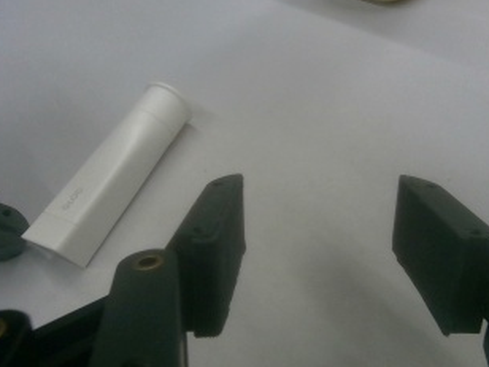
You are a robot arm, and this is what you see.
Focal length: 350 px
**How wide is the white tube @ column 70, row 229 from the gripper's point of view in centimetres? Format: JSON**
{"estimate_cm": 2.4}

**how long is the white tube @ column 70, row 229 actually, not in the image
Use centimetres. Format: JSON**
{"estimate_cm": 8.5}

